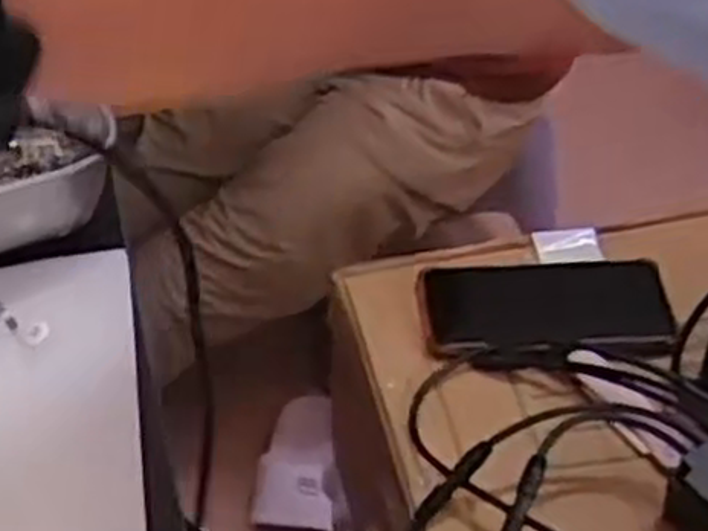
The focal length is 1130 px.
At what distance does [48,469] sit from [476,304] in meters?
0.453

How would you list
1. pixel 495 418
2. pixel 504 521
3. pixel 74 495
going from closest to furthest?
pixel 74 495
pixel 504 521
pixel 495 418

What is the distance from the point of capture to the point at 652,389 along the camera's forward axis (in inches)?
28.36

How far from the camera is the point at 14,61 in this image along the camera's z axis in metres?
0.230

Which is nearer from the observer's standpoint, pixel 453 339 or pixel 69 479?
pixel 69 479

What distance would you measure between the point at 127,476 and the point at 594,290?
488mm

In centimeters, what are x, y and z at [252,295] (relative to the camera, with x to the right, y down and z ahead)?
(-10.2, 3.0, 113.3)

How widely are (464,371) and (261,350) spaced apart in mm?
775

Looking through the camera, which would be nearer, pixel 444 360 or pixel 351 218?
pixel 444 360

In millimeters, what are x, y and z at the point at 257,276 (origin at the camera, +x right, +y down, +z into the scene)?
(-96, 11, 1117)

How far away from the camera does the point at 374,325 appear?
0.782m

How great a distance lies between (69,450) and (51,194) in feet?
0.324

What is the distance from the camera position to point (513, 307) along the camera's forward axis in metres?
0.785

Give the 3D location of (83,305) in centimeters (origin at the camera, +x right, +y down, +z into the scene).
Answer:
(-10.2, 1.5, 41.8)

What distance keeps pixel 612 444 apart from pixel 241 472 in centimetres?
76.6

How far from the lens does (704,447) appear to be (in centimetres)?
65.8

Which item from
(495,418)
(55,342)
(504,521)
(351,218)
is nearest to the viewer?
(55,342)

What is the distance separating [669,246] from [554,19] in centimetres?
52.4

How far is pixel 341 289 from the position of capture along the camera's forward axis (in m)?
0.819

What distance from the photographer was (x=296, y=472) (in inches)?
48.40

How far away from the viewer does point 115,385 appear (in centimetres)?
39.5

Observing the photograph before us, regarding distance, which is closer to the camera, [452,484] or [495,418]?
[452,484]

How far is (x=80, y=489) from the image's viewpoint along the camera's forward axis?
36.7cm
